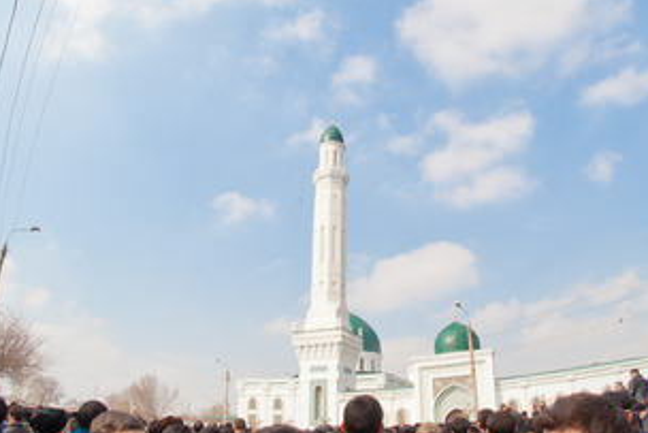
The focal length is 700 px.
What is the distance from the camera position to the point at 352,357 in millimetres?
60880

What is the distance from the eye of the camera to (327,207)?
201 feet

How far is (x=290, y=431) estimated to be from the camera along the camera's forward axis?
8.22 feet

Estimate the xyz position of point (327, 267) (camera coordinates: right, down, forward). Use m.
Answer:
(0.44, 4.33, 60.56)

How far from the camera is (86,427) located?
662cm

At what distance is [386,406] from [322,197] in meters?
18.5

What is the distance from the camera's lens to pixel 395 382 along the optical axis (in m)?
62.2

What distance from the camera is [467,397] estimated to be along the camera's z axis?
5229 cm

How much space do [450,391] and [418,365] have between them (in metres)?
3.01

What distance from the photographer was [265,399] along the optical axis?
62569 millimetres

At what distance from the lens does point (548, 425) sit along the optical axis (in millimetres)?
2646

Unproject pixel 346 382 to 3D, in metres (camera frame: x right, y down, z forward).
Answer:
(2.02, 13.70, 58.47)

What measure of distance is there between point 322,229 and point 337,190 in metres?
3.73

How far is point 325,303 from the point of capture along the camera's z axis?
60.1 metres

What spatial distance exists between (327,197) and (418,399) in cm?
1898

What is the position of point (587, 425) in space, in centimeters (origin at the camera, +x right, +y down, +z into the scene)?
(97, 76, 253)
